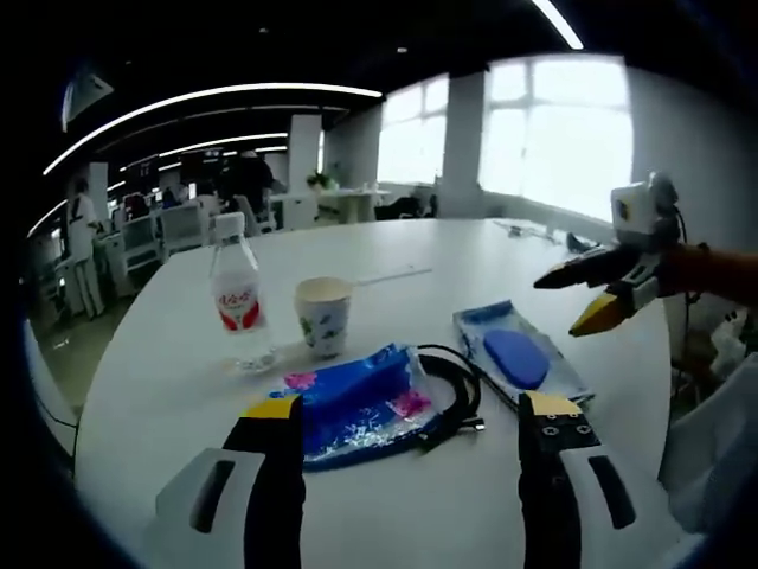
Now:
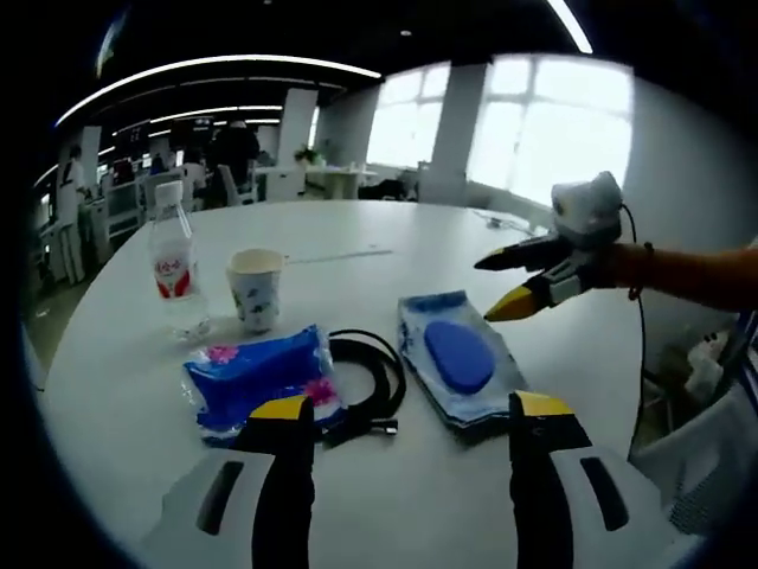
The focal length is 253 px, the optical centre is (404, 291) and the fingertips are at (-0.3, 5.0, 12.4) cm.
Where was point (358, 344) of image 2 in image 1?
[433, 358]
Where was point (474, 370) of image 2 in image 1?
[533, 369]
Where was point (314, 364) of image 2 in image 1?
[405, 379]
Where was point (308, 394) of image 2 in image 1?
[401, 406]
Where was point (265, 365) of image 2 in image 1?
[359, 385]
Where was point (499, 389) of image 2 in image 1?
[557, 384]
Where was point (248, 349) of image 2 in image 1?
[325, 373]
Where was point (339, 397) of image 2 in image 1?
[433, 405]
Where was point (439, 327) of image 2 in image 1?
[495, 335]
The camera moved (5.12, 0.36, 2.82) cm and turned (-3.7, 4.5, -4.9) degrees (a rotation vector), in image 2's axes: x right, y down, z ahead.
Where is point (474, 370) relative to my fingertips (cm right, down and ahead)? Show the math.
In image 1: (533, 369)
Lens distortion: too large to triangulate
Estimated depth ≈ 25.5 cm
Right of the camera ≈ 7.5 cm
Down from the camera ≈ 8.5 cm
From the fingertips = (right, down, depth) - fingertips = (7.5, 8.5, 25.5) - (-0.3, 5.0, 12.4) = (7.8, 3.5, 13.1) cm
Between the fingers? no
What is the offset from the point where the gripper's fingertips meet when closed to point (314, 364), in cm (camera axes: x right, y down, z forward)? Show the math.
In image 1: (405, 379)
Lens distortion: too large to triangulate
Estimated depth ≈ 19.0 cm
Right of the camera ≈ -7.4 cm
Down from the camera ≈ 6.0 cm
From the fingertips = (right, down, depth) - fingertips = (-7.4, 6.0, 19.0) - (-0.3, 5.0, 12.4) = (-7.1, 1.0, 6.6) cm
Between the fingers? no
